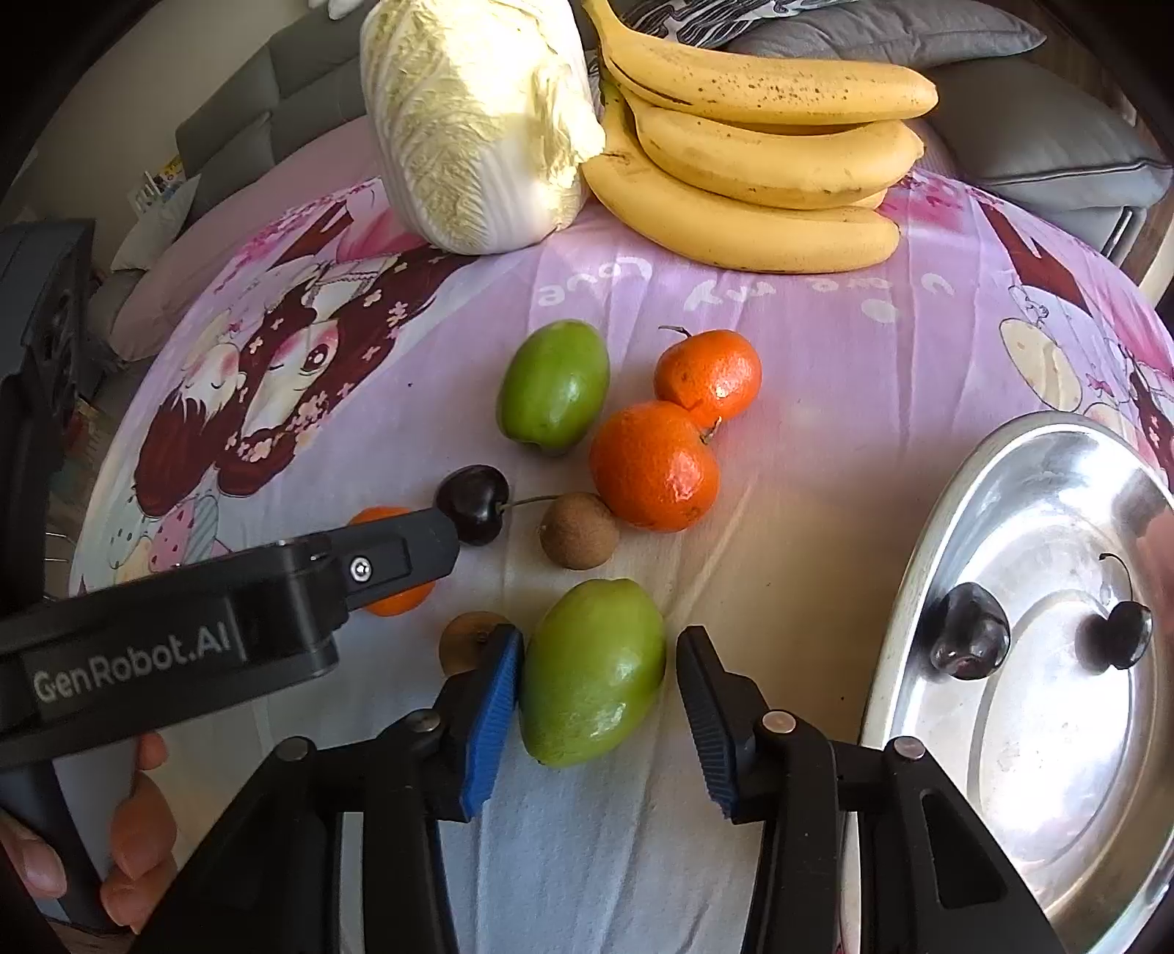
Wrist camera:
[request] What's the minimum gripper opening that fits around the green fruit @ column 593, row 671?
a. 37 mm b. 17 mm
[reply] a
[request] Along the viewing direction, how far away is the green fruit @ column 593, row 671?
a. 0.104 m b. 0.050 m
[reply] a
